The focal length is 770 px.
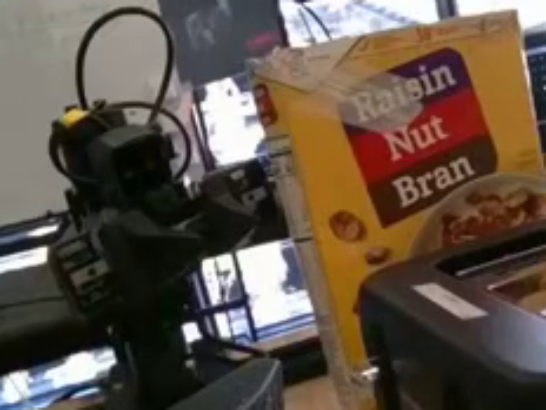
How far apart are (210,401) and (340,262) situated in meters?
0.499

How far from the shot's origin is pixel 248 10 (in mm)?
1179

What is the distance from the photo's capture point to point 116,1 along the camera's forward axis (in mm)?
2968

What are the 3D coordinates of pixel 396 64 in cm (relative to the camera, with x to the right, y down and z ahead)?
(9.7, -10.8, 59.5)

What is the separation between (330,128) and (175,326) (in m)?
0.269

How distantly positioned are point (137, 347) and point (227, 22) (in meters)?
0.667

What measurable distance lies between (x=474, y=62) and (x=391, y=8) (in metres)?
3.189

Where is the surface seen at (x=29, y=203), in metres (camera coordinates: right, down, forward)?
(-0.854, 0.003, 2.975)

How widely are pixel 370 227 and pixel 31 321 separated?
62.9 cm

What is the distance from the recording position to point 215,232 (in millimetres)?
602

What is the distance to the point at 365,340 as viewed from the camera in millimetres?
412

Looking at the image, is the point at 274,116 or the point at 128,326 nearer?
the point at 274,116

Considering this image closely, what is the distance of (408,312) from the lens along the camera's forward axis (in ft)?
1.115

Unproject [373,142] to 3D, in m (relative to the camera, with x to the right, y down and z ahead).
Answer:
(0.078, -0.048, 0.589)

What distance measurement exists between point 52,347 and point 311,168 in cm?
59.8

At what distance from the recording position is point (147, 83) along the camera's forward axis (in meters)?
2.762

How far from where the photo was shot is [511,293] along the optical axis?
37.7 cm

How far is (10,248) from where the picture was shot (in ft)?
9.815

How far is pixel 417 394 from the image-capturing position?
334mm
